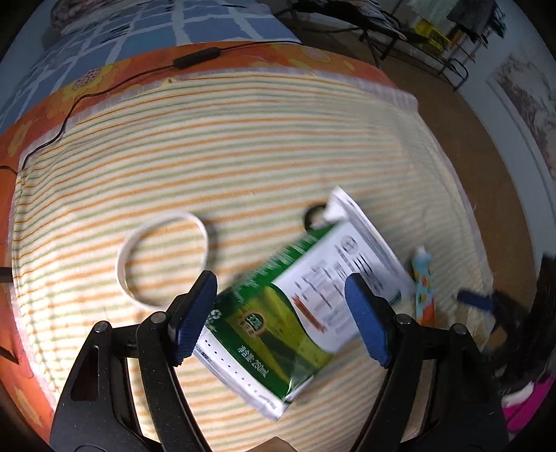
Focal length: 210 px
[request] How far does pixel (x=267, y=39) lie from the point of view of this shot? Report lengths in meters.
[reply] 0.317 m
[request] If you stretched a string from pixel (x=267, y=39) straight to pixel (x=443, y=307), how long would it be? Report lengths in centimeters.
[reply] 53.5 cm
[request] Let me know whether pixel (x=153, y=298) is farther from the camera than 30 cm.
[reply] no
